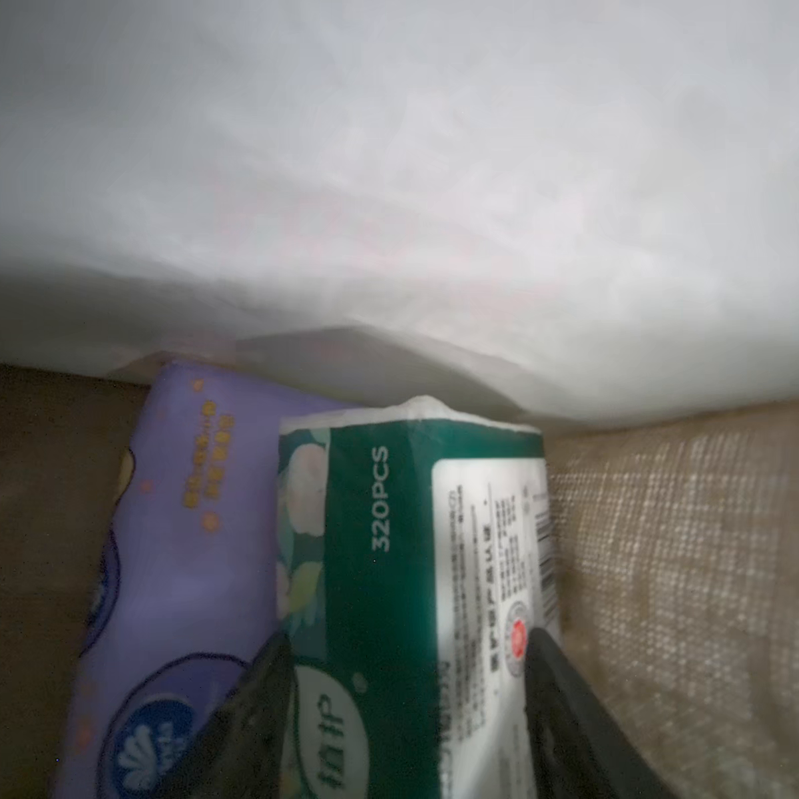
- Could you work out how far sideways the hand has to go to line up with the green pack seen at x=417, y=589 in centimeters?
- 0.2 cm right
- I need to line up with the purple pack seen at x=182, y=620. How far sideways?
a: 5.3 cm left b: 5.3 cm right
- a
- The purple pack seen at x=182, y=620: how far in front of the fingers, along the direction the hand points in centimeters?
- 1.1 cm
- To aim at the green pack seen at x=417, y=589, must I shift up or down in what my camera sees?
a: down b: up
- b
